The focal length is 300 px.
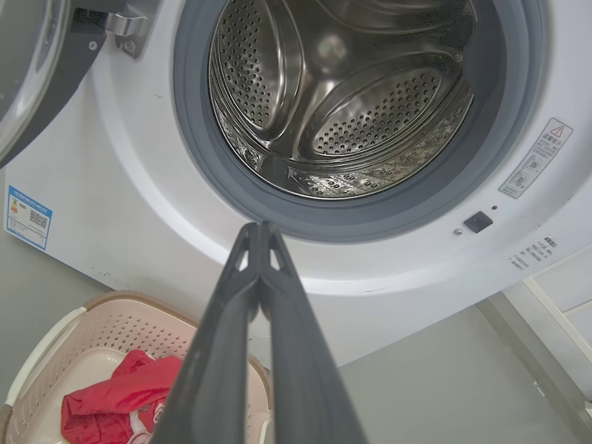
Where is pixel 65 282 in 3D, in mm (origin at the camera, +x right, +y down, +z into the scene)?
(-388, 103, 475)

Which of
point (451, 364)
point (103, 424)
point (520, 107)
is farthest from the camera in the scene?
point (451, 364)

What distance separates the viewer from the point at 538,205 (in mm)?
331

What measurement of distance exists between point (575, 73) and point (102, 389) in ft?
1.930

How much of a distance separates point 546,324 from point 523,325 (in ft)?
0.760

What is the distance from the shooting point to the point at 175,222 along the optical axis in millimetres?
390

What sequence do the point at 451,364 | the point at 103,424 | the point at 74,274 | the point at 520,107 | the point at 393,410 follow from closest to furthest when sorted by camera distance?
1. the point at 520,107
2. the point at 103,424
3. the point at 74,274
4. the point at 393,410
5. the point at 451,364

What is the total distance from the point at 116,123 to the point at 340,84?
0.486 metres

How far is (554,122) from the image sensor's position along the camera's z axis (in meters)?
0.286

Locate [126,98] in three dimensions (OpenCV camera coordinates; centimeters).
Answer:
(-18.1, -13.2, 30.4)

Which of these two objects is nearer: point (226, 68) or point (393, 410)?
point (226, 68)

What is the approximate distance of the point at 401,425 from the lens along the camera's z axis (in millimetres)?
755

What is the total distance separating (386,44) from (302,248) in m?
0.456

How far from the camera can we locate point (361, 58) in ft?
2.030

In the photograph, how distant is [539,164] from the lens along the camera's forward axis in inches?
12.25

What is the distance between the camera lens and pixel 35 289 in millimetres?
442

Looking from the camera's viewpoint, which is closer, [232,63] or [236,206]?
[236,206]

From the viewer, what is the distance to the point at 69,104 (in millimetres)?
293

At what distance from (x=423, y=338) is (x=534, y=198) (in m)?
0.828

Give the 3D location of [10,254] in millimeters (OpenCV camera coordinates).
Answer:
(-465, 54, 444)

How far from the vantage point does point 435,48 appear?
0.589 meters

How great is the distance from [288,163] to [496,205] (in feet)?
1.453

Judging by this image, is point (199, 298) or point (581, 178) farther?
point (199, 298)
